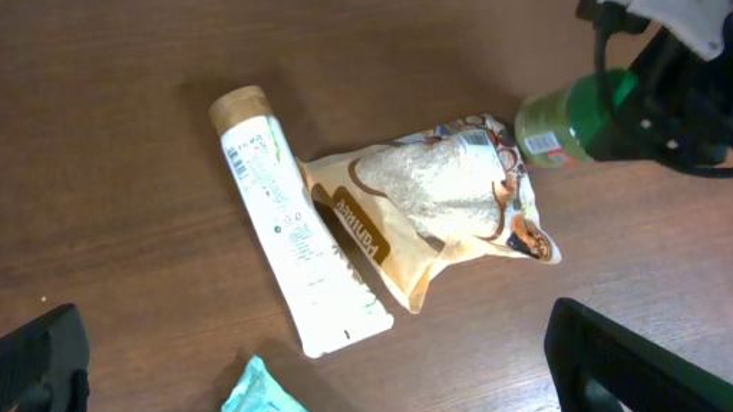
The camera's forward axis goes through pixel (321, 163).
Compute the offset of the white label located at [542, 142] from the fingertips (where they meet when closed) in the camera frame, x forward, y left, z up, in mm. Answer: [297, -190, 51]
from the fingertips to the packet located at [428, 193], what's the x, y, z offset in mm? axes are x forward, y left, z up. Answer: [291, -90, 9]
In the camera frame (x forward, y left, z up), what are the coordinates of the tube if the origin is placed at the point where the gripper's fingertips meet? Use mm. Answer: [240, -13, -70]
